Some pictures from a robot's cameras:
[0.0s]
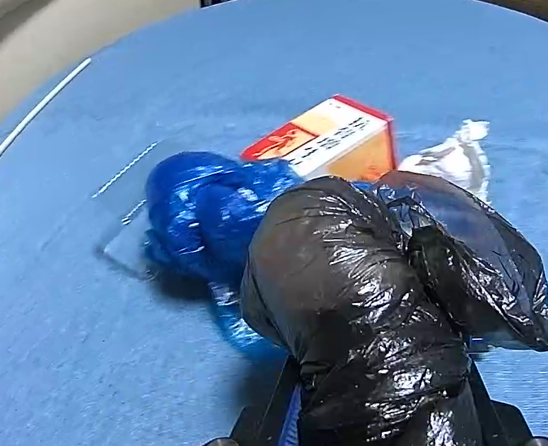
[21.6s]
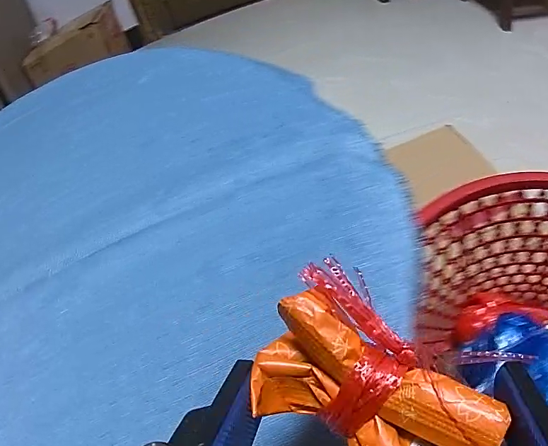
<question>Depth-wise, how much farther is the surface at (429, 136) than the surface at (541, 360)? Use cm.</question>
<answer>31.2</answer>
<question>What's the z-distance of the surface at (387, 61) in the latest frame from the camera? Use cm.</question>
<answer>149.8</answer>
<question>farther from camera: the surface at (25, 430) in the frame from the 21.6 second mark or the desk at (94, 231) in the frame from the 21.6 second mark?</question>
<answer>desk at (94, 231) in the frame from the 21.6 second mark</answer>
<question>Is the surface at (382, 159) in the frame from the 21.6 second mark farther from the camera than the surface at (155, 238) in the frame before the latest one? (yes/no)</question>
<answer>Yes.</answer>
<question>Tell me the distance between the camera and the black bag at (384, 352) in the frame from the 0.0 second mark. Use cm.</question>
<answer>8.9</answer>
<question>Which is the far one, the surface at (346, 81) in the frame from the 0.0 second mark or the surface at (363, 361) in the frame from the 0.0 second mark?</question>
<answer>surface at (346, 81) in the frame from the 0.0 second mark</answer>
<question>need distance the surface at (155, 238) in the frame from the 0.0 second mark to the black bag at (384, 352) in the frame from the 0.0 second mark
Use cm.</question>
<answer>15.6</answer>
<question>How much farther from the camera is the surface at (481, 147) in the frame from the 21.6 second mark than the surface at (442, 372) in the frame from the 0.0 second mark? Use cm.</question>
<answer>99.5</answer>
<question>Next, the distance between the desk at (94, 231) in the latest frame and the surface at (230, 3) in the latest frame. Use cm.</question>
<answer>243.7</answer>
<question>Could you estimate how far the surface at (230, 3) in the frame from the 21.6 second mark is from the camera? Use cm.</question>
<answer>235.5</answer>
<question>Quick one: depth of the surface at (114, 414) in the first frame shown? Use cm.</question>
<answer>19.6</answer>
